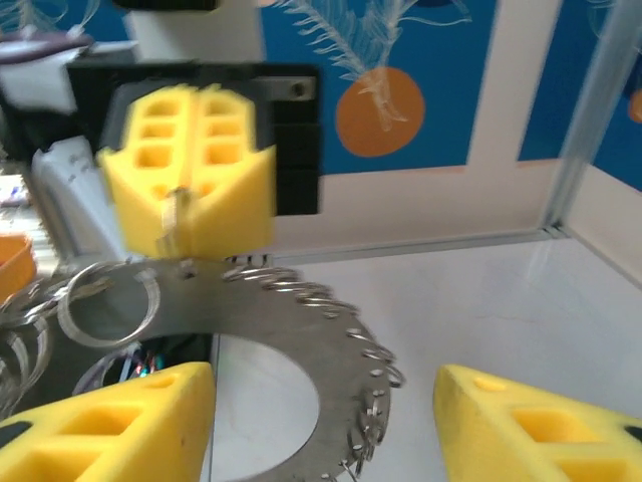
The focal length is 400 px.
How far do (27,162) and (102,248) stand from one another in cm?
12.1

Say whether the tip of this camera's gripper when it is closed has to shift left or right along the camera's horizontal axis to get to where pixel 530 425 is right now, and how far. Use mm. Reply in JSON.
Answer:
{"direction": "right", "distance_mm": 37}

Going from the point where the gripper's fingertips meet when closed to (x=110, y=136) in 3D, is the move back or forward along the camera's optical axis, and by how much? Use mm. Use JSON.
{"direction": "forward", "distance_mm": 25}

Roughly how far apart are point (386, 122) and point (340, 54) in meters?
0.144

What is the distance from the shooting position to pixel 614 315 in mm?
614

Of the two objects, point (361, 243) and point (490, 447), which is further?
point (361, 243)

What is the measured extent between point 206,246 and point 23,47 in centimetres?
39.1

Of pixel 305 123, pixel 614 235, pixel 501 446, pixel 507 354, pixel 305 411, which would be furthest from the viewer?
pixel 614 235

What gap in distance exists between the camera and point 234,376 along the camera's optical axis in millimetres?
527

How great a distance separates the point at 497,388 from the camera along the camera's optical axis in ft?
0.256

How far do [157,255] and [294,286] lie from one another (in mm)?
39

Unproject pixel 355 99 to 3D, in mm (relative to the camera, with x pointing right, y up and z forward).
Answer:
(63, 244, 682)

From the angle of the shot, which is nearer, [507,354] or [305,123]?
[305,123]

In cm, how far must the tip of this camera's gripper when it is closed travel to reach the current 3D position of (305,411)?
42.8

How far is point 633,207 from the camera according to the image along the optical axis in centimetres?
70.8

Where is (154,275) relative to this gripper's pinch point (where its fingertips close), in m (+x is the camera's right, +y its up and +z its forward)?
(-0.044, 0.025, 0.009)

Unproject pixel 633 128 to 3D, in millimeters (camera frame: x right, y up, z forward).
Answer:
(559, 201, 694)

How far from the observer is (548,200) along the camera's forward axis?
86.8cm

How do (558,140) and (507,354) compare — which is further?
(558,140)

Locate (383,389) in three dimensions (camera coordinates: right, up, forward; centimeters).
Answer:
(2.2, -5.0, 13.4)

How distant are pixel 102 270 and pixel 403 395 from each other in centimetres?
47.1

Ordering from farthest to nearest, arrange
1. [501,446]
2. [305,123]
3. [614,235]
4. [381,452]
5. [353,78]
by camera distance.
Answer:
[614,235] → [353,78] → [381,452] → [305,123] → [501,446]

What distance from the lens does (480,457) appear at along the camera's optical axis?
0.070 meters

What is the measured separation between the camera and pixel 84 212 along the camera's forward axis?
0.430 metres

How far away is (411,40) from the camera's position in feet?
2.112

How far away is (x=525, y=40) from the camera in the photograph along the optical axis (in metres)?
0.672

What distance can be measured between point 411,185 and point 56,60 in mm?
625
